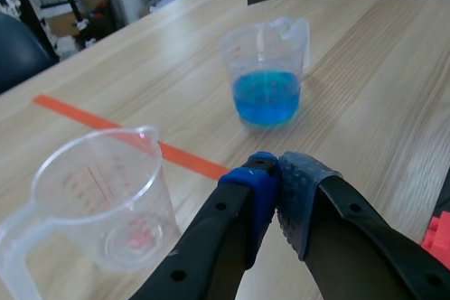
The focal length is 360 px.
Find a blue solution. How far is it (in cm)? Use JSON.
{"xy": [265, 95], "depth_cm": 37.3}
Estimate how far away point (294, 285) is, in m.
0.265
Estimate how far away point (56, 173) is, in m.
0.268
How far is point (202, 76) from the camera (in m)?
0.511
